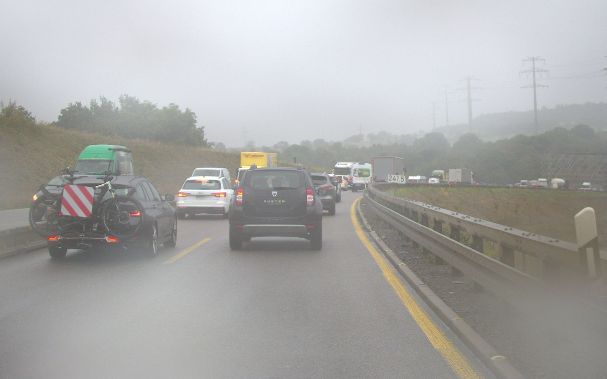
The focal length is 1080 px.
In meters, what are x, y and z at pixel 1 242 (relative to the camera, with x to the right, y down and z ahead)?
(-4.63, 0.87, 16.71)

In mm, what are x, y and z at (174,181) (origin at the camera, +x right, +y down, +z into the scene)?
(-2016, -61, 17176)

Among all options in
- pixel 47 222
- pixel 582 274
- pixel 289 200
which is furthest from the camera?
pixel 289 200

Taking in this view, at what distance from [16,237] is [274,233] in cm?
521

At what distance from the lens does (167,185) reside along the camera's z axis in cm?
1725

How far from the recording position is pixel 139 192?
17.1 metres

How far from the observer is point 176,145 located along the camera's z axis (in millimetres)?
17163

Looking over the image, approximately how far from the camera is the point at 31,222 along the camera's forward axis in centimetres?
1684

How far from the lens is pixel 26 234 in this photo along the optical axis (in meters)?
19.6

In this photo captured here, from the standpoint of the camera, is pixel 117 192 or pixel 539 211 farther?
pixel 117 192

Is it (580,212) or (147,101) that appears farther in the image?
(147,101)

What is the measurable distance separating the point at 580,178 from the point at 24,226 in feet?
38.6

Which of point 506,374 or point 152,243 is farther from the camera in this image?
point 152,243

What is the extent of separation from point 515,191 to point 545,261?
473 mm

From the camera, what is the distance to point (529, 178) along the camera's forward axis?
22.3 ft

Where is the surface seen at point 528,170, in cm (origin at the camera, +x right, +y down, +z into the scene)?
(142, -10, 676)

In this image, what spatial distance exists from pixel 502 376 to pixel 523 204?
107cm

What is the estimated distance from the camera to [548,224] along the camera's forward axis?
6.70m

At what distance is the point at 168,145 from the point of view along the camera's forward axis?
56.3ft

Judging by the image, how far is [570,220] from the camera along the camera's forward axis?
6.72 metres

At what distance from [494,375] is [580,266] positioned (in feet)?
2.83

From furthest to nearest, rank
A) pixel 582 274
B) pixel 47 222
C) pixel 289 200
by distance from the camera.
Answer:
pixel 289 200 > pixel 47 222 > pixel 582 274

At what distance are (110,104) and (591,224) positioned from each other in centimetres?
1148
